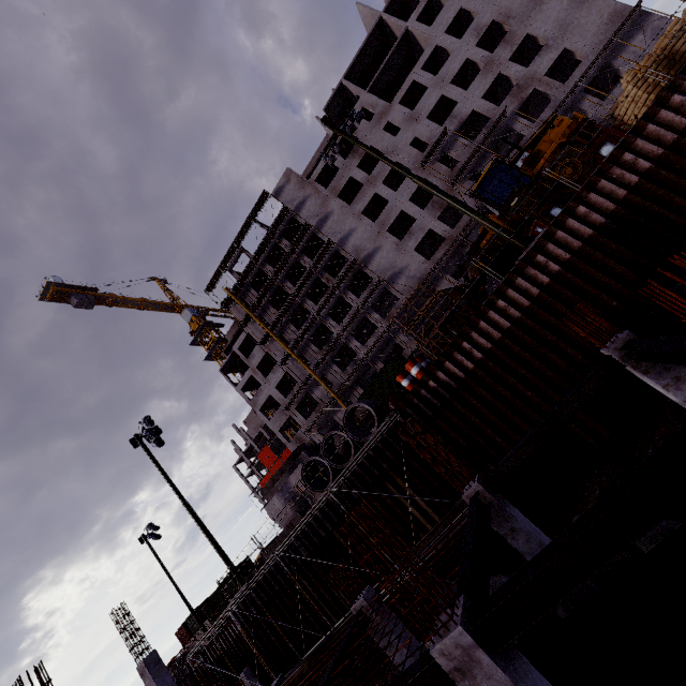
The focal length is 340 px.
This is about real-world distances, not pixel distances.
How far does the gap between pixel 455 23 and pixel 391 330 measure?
1367 inches

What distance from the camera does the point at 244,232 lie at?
4650 centimetres

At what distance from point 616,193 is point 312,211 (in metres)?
36.2

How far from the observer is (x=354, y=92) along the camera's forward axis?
42562mm

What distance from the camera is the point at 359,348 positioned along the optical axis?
40406 mm

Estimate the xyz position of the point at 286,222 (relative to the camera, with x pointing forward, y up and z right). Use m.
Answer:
(44.66, 15.70, -7.33)

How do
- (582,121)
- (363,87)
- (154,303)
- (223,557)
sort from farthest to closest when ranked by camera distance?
(154,303) → (363,87) → (223,557) → (582,121)

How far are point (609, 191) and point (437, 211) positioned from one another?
2705 cm

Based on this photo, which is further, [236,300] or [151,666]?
[236,300]

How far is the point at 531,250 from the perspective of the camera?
12.4m

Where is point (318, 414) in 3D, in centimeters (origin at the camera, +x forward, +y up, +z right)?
(4050, -842, -285)

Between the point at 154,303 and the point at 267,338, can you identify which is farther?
the point at 154,303

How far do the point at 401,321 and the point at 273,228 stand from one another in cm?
3412

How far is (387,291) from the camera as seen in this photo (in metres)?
42.1

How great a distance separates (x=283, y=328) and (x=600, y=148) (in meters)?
33.8

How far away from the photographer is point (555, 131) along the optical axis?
14359 millimetres

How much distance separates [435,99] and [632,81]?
99.9 ft

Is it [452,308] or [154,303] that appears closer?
[452,308]

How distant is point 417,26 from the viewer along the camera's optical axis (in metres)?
38.1

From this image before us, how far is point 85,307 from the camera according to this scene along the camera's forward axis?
165 feet

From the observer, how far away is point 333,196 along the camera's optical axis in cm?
4200

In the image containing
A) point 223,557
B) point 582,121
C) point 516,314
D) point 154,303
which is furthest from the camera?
point 154,303

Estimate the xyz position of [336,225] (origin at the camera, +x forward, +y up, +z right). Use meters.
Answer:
(41.84, 14.32, -0.85)
